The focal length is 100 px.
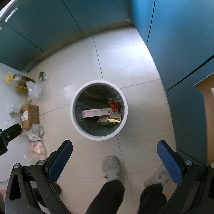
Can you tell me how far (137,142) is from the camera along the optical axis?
22.93 inches

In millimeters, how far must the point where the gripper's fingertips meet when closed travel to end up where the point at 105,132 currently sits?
330

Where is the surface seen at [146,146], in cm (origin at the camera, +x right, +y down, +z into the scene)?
(24.4, 24.4, 56.8)

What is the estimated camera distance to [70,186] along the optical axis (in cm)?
65.6

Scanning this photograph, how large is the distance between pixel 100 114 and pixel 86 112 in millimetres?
70

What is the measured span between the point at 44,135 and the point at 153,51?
1.011m

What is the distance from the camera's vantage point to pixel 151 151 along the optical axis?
21.97 inches

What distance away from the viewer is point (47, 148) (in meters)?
0.728

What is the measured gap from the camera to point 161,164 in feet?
1.742

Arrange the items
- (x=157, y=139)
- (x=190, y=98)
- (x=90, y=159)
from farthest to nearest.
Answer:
(x=90, y=159) > (x=157, y=139) > (x=190, y=98)

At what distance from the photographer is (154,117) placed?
0.573 m

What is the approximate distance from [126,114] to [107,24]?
741mm

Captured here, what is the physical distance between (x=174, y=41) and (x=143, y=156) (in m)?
0.636

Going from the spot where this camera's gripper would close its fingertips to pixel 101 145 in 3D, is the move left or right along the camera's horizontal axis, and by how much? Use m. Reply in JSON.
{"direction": "left", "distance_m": 0.050}

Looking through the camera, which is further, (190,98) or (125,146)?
(125,146)

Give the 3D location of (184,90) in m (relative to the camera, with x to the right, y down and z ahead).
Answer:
(0.286, -0.065, 0.298)

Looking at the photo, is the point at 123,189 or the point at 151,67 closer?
the point at 123,189

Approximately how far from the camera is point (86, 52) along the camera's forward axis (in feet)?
2.341

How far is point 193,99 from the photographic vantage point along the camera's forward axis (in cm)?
24.7

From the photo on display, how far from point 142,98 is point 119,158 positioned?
40.7 cm

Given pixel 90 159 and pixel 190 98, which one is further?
pixel 90 159

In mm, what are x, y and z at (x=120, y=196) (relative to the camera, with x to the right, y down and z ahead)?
(58, 449, 363)

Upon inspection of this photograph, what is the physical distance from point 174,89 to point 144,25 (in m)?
0.417

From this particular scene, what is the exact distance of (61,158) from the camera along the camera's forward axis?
0.084 m

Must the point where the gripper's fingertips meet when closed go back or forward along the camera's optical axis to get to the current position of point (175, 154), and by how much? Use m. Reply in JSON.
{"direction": "back", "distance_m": 0.056}

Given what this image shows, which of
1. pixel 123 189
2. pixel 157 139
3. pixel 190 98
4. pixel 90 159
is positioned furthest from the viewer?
pixel 90 159

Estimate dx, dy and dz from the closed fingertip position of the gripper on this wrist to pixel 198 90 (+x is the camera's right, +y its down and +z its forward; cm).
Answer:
(25.9, -9.6, 8.4)
